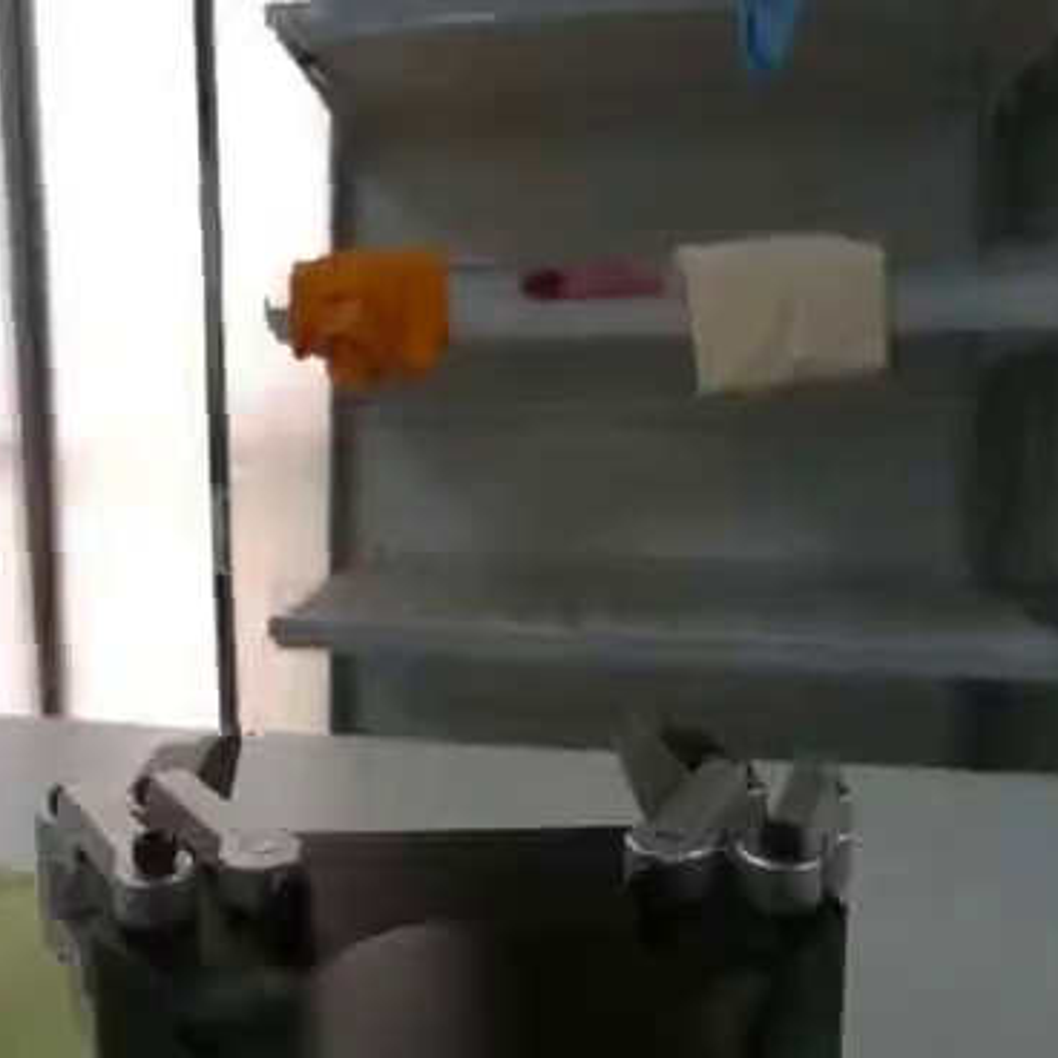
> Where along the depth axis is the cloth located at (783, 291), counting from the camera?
0.981 m
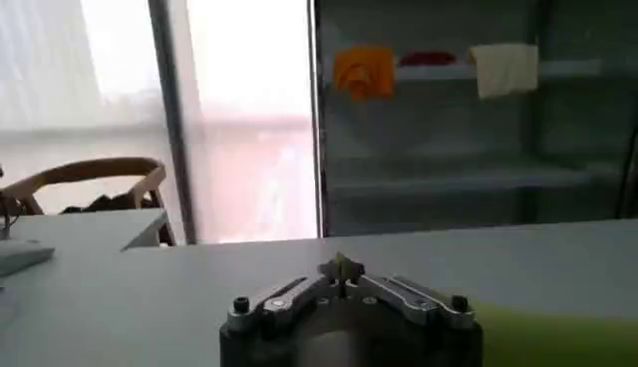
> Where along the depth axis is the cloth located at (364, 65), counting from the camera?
0.975 m
